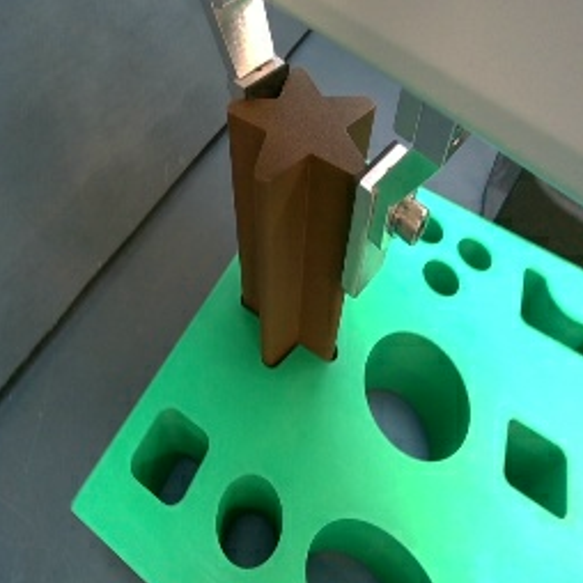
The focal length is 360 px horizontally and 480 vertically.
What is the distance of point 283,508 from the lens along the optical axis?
0.146 metres

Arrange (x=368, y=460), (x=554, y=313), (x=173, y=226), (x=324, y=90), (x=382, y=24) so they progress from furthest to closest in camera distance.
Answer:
1. (x=324, y=90)
2. (x=173, y=226)
3. (x=554, y=313)
4. (x=368, y=460)
5. (x=382, y=24)

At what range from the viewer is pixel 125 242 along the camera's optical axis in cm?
27.1

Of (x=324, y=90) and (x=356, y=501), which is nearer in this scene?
(x=356, y=501)

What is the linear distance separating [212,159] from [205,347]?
0.620 feet

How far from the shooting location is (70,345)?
22.6cm

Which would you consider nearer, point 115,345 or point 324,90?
point 115,345

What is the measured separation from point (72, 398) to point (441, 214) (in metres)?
0.249

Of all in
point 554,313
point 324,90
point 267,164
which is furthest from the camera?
point 324,90

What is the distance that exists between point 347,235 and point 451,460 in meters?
0.097

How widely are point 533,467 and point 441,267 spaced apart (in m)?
0.093

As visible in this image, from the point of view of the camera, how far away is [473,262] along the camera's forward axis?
24.1 cm

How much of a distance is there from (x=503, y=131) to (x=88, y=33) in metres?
0.242

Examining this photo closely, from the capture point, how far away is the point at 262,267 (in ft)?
0.432

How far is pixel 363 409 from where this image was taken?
0.170 metres

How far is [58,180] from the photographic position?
21.7cm

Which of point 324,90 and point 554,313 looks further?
point 324,90

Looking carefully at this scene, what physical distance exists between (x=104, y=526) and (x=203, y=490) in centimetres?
3.8

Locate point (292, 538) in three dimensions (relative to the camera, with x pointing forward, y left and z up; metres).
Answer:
(0.141, 0.000, -0.073)

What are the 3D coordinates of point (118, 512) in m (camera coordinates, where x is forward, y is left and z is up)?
(0.139, 0.068, -0.066)

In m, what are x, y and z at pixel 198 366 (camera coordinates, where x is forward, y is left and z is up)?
(0.173, 0.045, -0.027)

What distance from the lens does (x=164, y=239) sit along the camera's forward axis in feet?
0.904

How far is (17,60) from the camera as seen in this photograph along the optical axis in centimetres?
18.6
